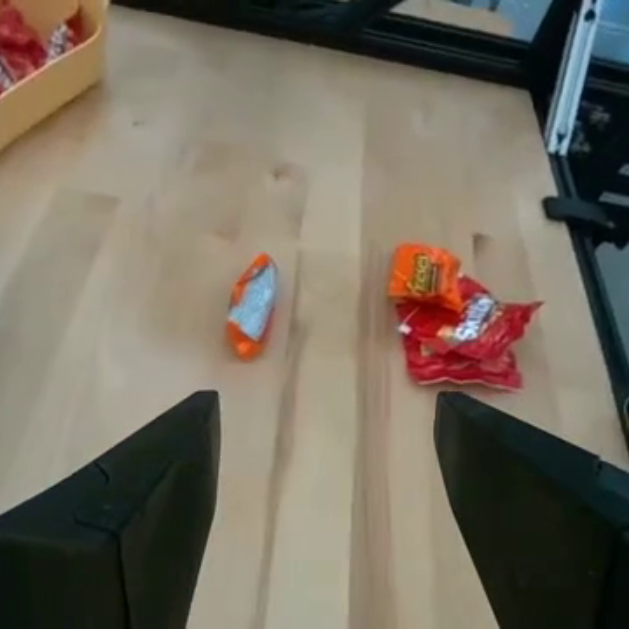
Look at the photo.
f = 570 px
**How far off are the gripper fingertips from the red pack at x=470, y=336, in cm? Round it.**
29 centimetres

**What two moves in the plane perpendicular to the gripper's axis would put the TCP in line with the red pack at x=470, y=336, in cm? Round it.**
right: 11 centimetres, down: 8 centimetres

